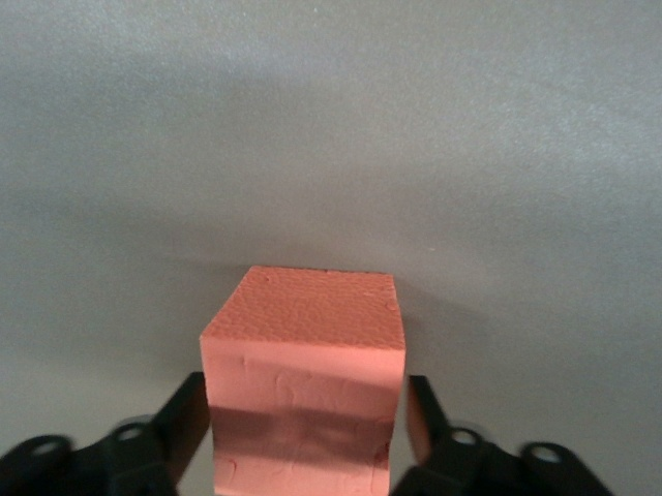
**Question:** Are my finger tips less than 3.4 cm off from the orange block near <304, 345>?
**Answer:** nope

